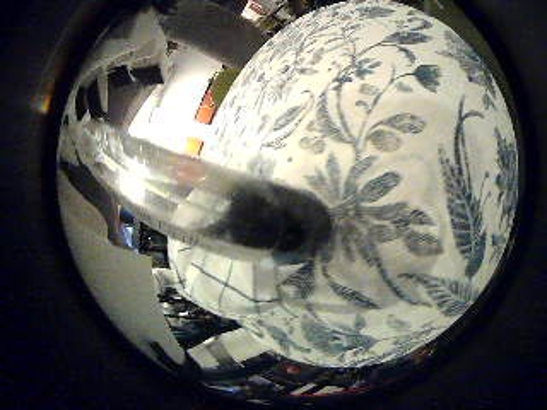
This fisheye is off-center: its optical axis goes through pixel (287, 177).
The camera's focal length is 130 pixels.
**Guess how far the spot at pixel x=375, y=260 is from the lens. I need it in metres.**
0.072 m.

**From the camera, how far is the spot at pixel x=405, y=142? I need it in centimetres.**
7.5 cm.

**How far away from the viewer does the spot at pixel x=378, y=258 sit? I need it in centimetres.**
7.1 cm.

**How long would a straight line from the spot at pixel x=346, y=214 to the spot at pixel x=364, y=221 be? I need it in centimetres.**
1.6 cm.

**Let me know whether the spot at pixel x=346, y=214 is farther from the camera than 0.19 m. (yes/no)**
No.

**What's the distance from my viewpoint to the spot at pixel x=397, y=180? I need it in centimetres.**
7.6 cm.

